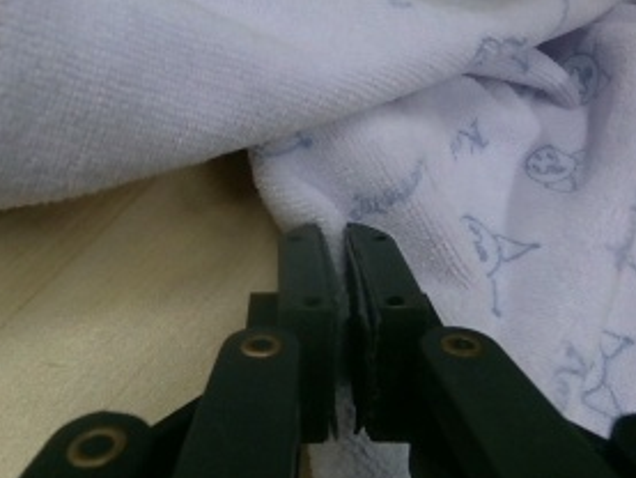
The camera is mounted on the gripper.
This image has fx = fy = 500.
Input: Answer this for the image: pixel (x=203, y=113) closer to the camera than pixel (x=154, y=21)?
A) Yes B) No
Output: B) No
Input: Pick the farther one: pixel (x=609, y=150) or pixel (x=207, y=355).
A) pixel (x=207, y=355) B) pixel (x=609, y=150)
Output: B) pixel (x=609, y=150)
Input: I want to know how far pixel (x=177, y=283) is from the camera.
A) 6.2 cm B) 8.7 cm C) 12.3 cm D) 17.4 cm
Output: C) 12.3 cm
